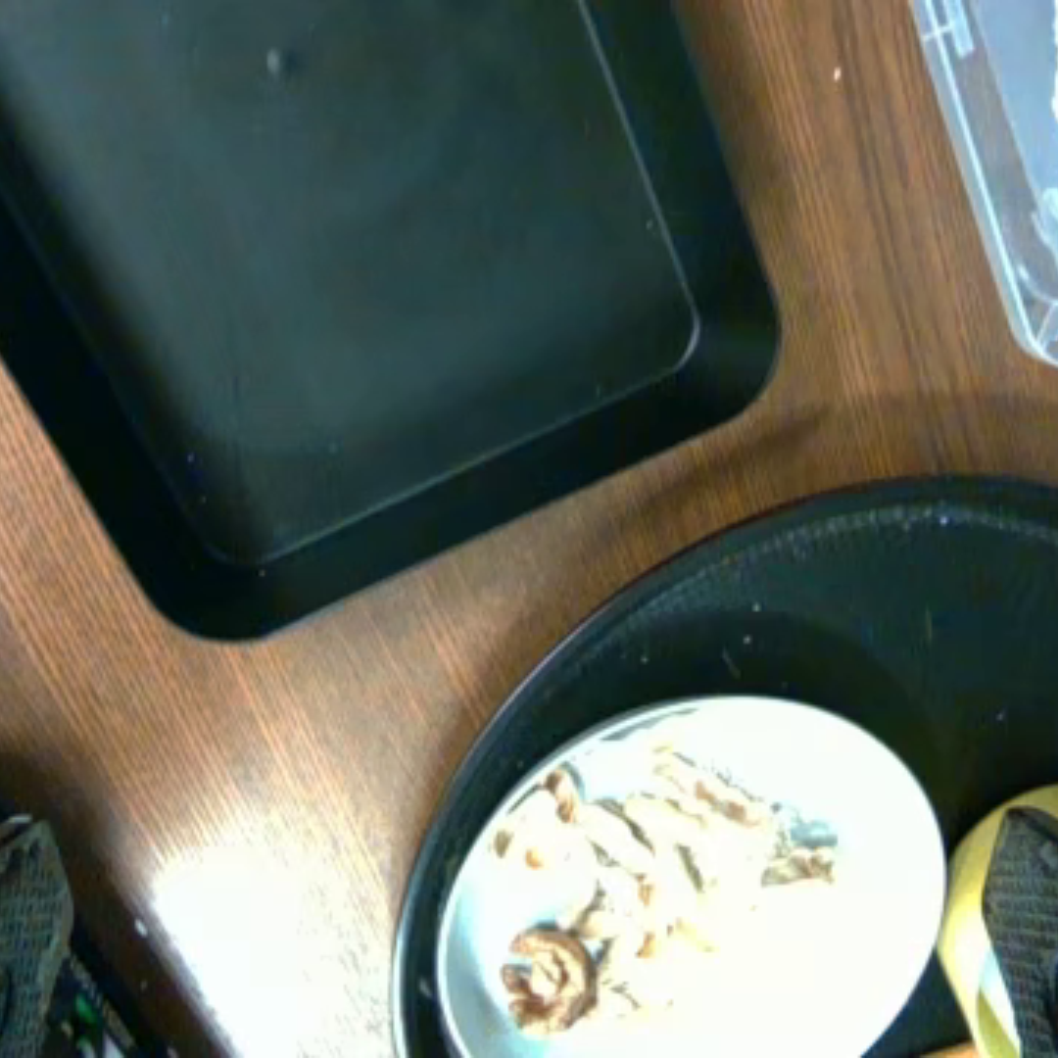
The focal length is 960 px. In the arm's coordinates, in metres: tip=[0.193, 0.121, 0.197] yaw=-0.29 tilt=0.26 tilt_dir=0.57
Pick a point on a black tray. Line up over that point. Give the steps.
Black tray: pixel (339, 230)
Where the gripper would land: (414, 467)
Gap right in the picture ≈ -0.020 m
Gap up in the picture ≈ 0.070 m
Picture right, in the arm's axes = (cos(yaw), sin(yaw)) = (cos(-0.29), sin(-0.29)) = (0.958, -0.286)
Picture up, in the arm's axes = (-sin(yaw), cos(yaw)) = (0.286, 0.958)
Move = gap right × picture right + gap up × picture up = -0.020 × (0.958, -0.286) + 0.070 × (0.286, 0.958) = (0.001, 0.073) m
Target = tip + move = (0.193, 0.121) + (0.001, 0.073) = (0.194, 0.194) m
Distance to move = √(0.001² + 0.073²) = 0.073 m
Lined up already (within 0.02 m)? 0.073 ≥ 0.02, so no
